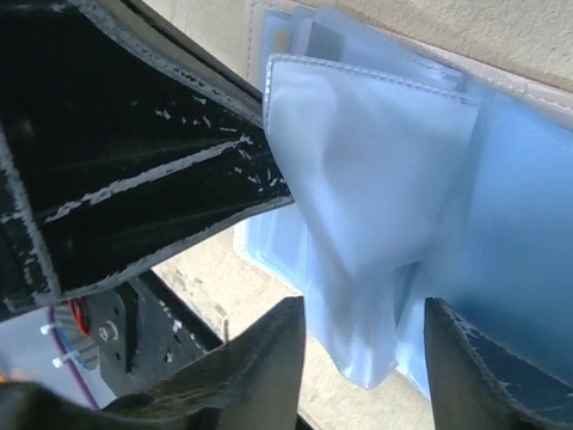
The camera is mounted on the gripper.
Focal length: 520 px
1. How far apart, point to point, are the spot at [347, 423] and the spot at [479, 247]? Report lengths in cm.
11.3
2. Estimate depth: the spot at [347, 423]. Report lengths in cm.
21.3
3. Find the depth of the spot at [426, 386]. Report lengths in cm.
16.9
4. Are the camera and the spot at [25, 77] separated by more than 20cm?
no
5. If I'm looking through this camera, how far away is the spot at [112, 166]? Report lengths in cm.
12.2
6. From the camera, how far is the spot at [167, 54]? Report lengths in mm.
109
